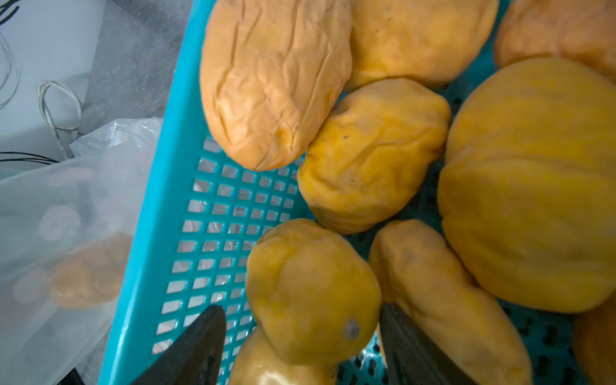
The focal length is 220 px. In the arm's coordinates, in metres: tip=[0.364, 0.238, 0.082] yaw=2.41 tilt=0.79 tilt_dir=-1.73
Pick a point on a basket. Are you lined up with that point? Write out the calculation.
Basket: at (156, 206)
Going straight down, the gripper lands at: (303, 314)
Offset right in the image: about -0.064 m
Offset up in the image: about 0.045 m
Image right, in the arm's axes = (cos(yaw), sin(yaw)) = (cos(2.41), sin(2.41)) = (-0.744, 0.668)
Image up, in the arm's axes = (-sin(yaw), cos(yaw)) = (-0.668, -0.744)
Move = offset right * image right + offset up * image up = -0.064 * (-0.744, 0.668) + 0.045 * (-0.668, -0.744) = (0.018, -0.076) m
Target = tip + move = (0.364, 0.238) + (0.018, -0.076) = (0.382, 0.162) m
Length of the move = sqrt(0.018^2 + (-0.076)^2) = 0.078 m
Lined up (within 0.02 m)? 0.078 >= 0.02, so no
